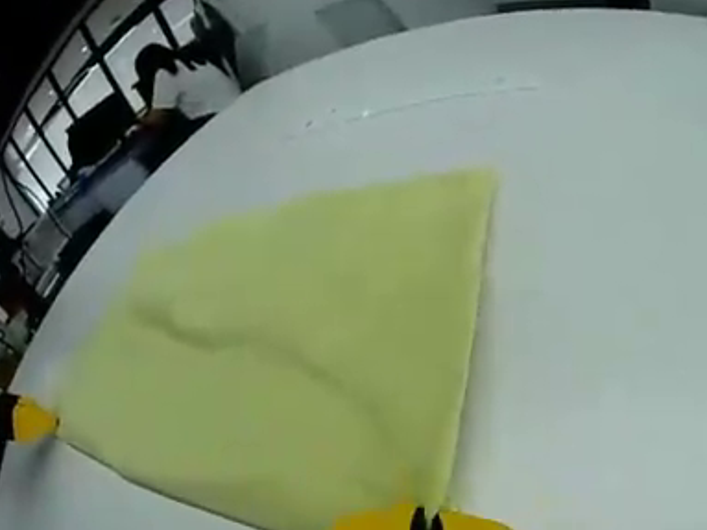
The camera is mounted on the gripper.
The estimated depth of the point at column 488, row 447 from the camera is twelve centimetres.
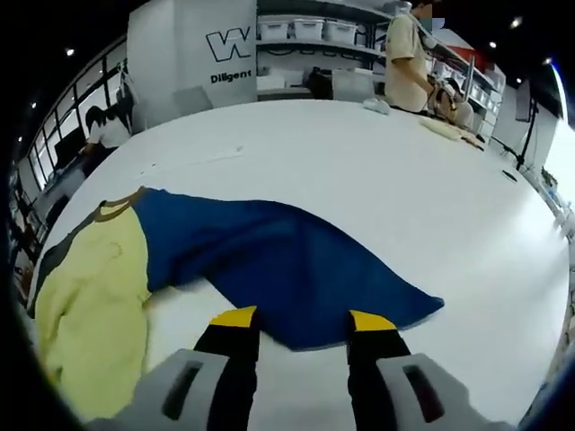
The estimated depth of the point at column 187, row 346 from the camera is ten centimetres.
